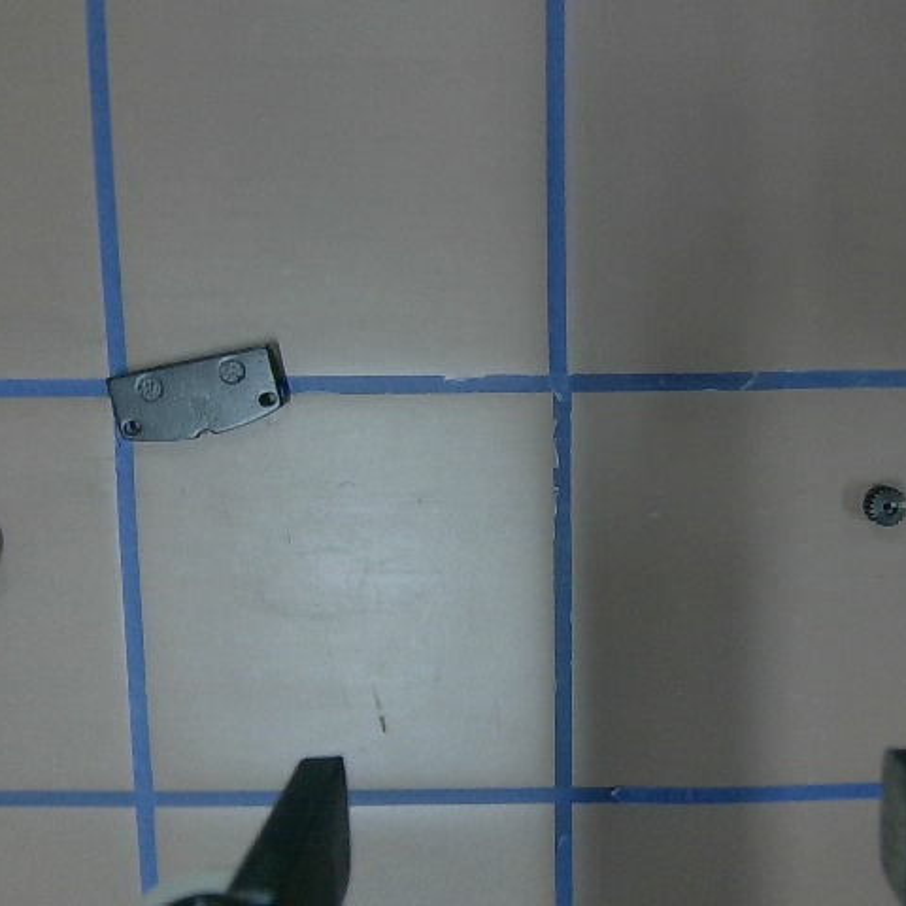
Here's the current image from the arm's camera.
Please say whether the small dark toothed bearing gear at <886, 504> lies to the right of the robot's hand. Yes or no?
yes
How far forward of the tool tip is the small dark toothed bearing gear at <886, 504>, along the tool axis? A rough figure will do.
Approx. 33 cm.
